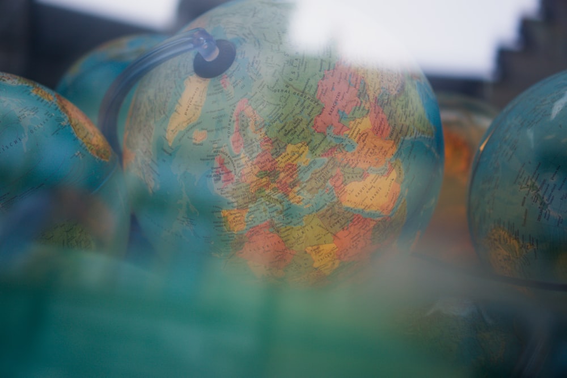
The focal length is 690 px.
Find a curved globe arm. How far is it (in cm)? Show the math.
Position in the image: (146, 66)
Edges: (98, 118), (203, 29)
Size in pixels = √((203 − 98)² + (118 − 29)²) = 138 px
True size ≈ 13.0 cm
Distance = focal length × true size / size in pixels = 690 × 13.0 / 138 = 65.0 cm
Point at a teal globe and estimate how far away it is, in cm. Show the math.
Position in the image: (102, 72)
Edges: (71, 101), (156, 33)
Size in pixels = √((156 − 71)² + (101 − 33)²) = 109 px
True size ≈ 13.4 cm
Distance = focal length × true size / size in pixels = 690 × 13.4 / 109 = 84.8 cm
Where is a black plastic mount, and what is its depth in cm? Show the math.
Position in the image: (216, 62)
Edges: (197, 74), (234, 47)
Size in pixels = √((234 − 197)² + (74 − 47)²) = 46 px
True size ≈ 4.2 cm
Distance = focal length × true size / size in pixels = 690 × 4.2 / 46 = 63.0 cm
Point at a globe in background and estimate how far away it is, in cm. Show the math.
Position in the image: (455, 179)
Edges: (445, 261), (467, 96)
Size in pixels = √((467 − 445)² + (261 − 96)²) = 166 px
True size ≈ 19.5 cm
Distance = focal length × true size / size in pixels = 690 × 19.5 / 166 = 81.1 cm
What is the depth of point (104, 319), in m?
0.594
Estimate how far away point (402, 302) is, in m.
0.679
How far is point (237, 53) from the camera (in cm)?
62.5
